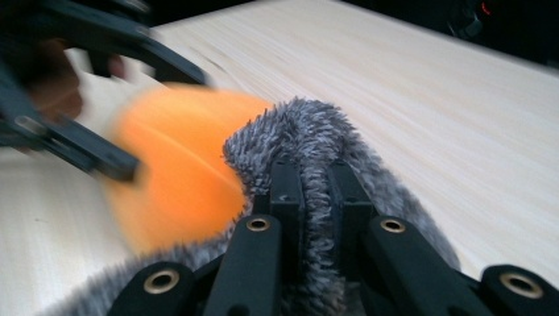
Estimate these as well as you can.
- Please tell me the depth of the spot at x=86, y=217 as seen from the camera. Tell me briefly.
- Roughly 0.22 metres from the viewpoint.
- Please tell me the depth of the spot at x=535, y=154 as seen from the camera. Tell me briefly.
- Roughly 0.27 metres from the viewpoint.
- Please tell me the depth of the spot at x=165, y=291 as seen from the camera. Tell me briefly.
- Roughly 0.05 metres from the viewpoint.
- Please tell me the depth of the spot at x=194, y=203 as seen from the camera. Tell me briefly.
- Roughly 0.11 metres from the viewpoint.
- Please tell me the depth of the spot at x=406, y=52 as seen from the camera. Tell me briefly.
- Roughly 0.42 metres from the viewpoint.
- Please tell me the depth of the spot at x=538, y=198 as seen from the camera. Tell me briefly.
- Roughly 0.23 metres from the viewpoint.
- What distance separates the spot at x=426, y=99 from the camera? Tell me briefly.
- It's about 0.33 metres away.
